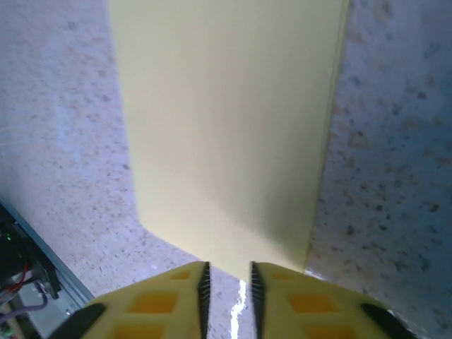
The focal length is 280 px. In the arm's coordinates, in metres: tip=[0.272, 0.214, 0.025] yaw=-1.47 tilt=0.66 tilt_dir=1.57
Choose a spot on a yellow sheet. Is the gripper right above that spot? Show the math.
Yellow sheet: pixel (227, 81)
Spot straight below the gripper: (260, 247)
Gap right in the image ≈ -0.014 m
Gap up in the image ≈ 0.060 m
Image right, in the arm's axes = (cos(yaw), sin(yaw)) = (cos(-1.47), sin(-1.47)) = (0.101, -0.995)
Image up, in the arm's axes = (-sin(yaw), cos(yaw)) = (0.995, 0.101)
Move = gap right × image right + gap up × image up = -0.014 × (0.101, -0.995) + 0.060 × (0.995, 0.101) = (0.058, 0.020) m
New position = tip + move = (0.272, 0.214) + (0.058, 0.020) = (0.330, 0.234) m
Distance to move = √(0.058² + 0.020²) = 0.061 m
Lined up (within 0.02 m)? 0.061 ≥ 0.02, so no
